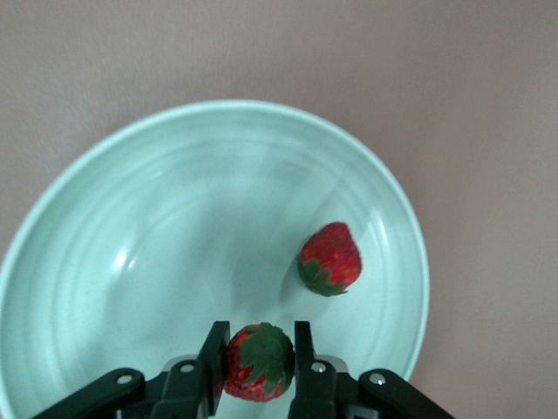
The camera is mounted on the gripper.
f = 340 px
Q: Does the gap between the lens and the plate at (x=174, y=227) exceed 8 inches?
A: No.
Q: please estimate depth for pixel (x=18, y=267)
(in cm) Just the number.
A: 12.9
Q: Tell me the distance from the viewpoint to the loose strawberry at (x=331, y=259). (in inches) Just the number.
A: 6.4
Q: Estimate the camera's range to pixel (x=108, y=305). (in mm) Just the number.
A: 156
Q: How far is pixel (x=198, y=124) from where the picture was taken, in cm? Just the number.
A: 14.8
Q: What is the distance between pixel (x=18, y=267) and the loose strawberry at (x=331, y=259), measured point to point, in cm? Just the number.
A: 13.0
